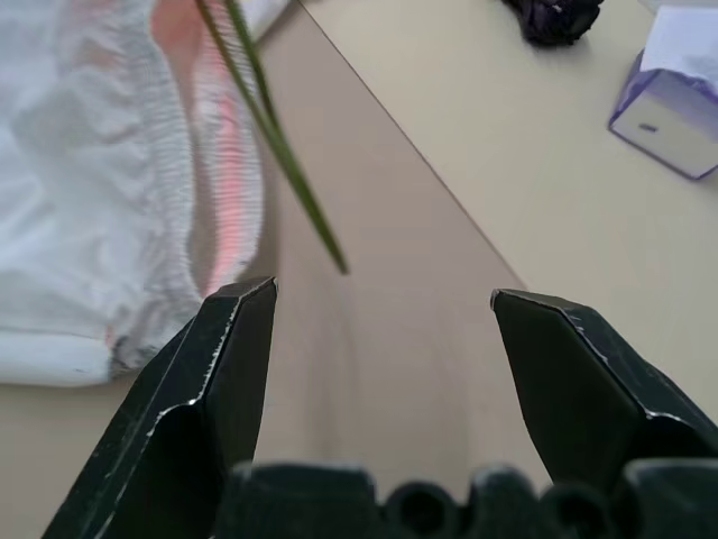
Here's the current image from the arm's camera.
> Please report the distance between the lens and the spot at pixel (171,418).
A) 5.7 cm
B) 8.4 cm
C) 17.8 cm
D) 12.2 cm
A
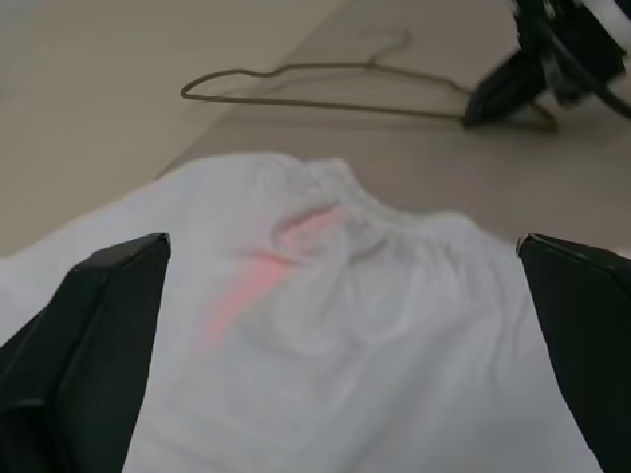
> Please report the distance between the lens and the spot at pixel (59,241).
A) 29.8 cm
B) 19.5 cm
A
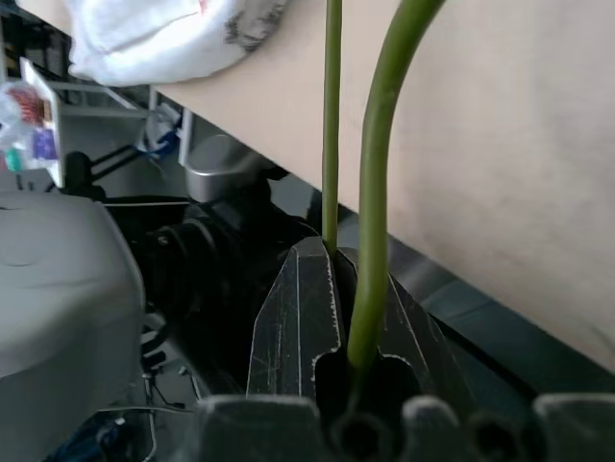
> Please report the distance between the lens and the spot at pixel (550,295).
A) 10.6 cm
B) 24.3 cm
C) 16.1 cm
A
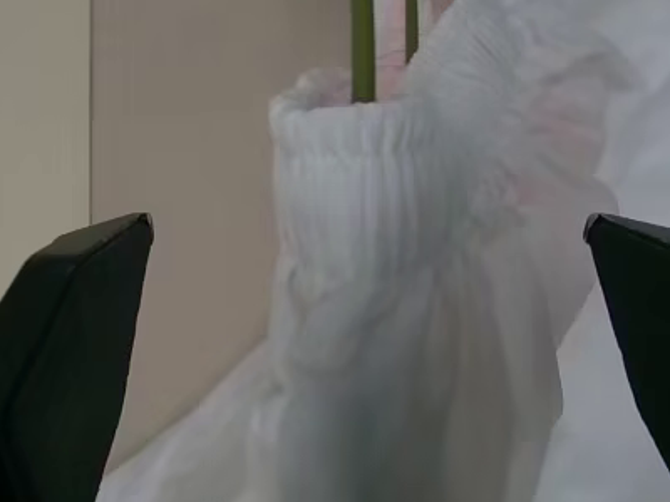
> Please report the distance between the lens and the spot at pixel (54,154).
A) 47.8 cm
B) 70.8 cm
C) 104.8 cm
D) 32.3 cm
D
